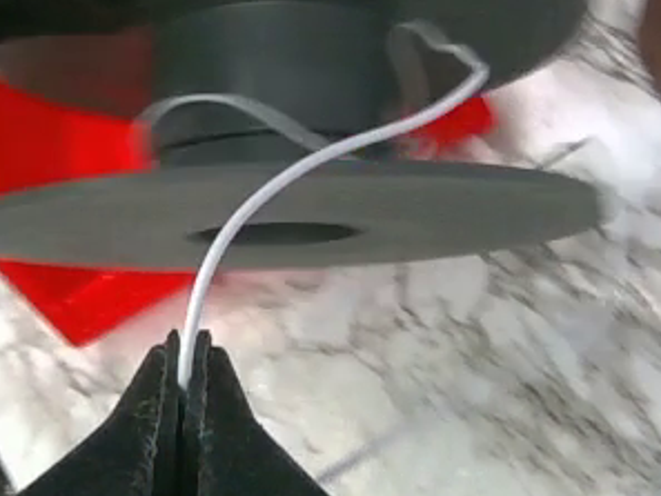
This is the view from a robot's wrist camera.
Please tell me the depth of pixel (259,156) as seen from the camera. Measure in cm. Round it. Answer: Roughly 24 centimetres
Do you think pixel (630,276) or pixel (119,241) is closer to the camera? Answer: Pixel (119,241)
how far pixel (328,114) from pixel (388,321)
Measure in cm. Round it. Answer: Roughly 18 centimetres
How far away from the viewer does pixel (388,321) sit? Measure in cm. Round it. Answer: Roughly 41 centimetres
